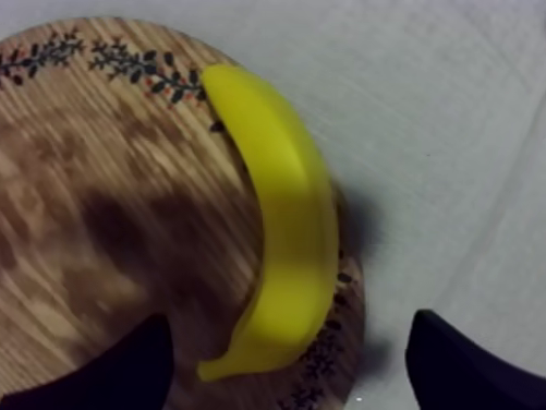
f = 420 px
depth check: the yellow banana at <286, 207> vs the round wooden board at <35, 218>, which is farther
the round wooden board
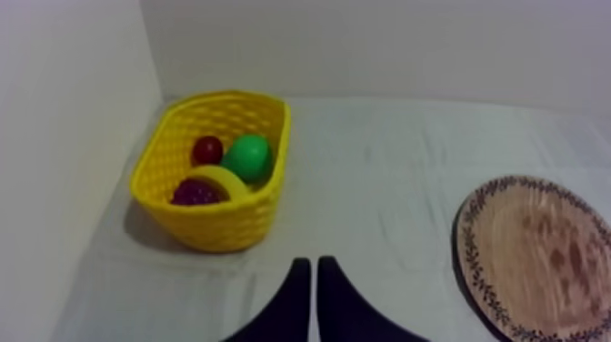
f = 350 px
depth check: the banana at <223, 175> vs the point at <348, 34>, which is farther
the point at <348, 34>
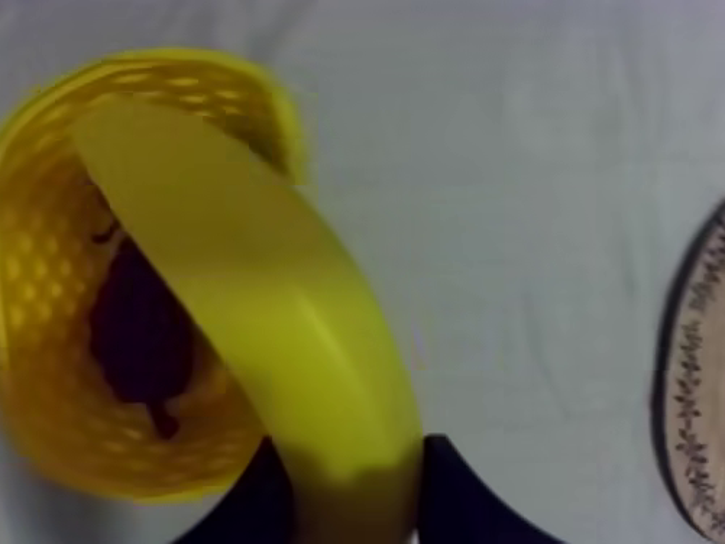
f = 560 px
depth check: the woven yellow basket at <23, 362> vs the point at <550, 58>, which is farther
the point at <550, 58>
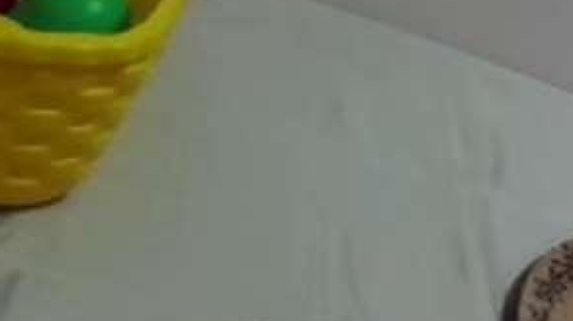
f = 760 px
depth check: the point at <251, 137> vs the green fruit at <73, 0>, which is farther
the point at <251, 137>
